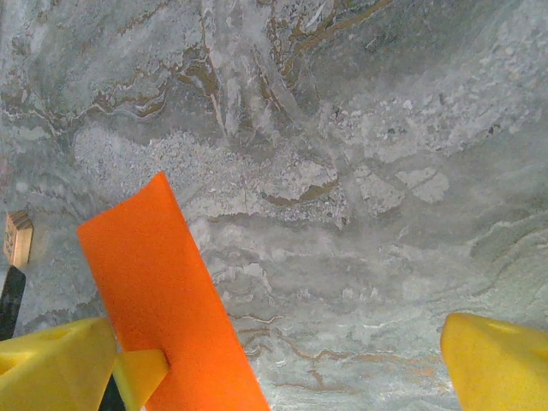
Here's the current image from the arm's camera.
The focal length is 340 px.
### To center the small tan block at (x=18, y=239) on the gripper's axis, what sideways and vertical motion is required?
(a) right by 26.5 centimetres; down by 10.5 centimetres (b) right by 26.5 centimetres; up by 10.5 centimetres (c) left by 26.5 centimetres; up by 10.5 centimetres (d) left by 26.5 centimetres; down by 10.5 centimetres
d

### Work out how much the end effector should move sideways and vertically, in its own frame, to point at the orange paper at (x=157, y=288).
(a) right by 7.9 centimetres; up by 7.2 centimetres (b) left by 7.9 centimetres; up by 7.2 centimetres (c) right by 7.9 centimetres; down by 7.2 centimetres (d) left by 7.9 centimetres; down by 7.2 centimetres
d

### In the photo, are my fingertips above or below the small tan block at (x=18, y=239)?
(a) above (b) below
b

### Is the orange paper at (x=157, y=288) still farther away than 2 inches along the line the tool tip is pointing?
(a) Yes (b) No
a

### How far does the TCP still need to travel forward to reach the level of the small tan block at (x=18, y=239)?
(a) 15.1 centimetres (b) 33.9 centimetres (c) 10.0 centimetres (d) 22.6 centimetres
d

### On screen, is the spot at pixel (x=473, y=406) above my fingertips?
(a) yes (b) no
b

